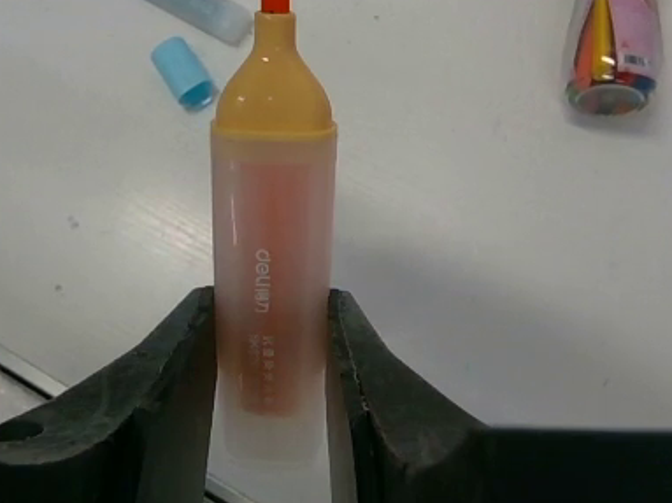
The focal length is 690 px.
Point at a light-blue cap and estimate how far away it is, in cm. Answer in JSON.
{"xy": [179, 67], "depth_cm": 41.3}
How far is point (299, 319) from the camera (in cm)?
13.6
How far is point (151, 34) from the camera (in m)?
0.443
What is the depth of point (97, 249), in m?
0.408
